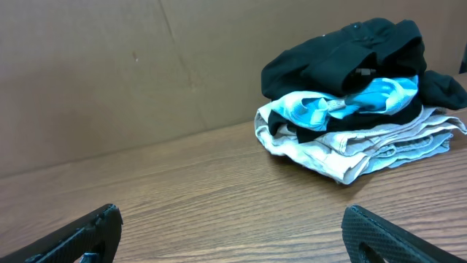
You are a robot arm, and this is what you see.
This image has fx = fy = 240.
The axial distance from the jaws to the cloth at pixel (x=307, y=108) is 9.4 inches.
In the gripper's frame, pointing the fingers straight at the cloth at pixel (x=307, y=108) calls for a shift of 4.1 inches right and 1.5 inches down.
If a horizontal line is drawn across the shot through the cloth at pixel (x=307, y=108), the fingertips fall below it.
